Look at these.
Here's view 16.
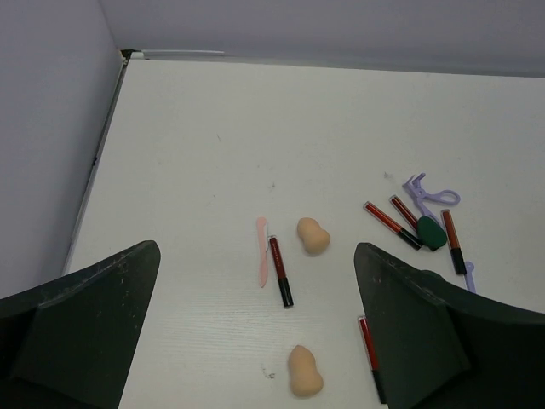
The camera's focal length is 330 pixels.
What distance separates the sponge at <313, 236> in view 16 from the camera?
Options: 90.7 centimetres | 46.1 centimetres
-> 46.1 centimetres
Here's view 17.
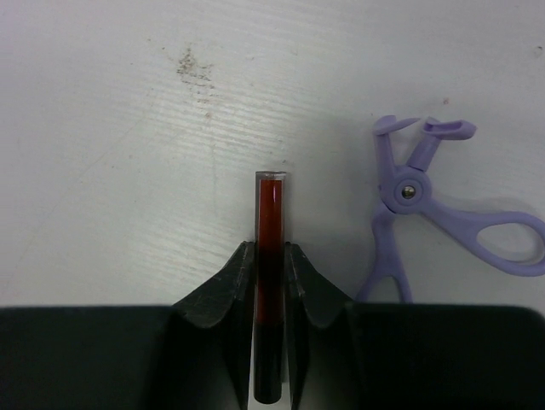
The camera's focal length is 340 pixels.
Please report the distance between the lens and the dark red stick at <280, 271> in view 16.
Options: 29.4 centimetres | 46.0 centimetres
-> 46.0 centimetres
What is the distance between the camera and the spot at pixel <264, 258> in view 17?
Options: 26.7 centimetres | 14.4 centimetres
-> 14.4 centimetres
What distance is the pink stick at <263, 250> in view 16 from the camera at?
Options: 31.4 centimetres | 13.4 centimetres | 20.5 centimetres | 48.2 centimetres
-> 48.2 centimetres
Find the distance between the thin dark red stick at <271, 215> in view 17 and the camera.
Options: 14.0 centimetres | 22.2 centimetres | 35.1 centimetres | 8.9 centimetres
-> 14.0 centimetres
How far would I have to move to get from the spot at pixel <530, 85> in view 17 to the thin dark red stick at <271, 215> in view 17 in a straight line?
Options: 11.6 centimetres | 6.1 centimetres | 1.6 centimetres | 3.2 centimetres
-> 11.6 centimetres
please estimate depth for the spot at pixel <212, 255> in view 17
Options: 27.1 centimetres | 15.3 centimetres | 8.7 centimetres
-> 15.3 centimetres
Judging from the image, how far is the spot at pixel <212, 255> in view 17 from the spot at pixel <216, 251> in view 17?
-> 0.3 centimetres
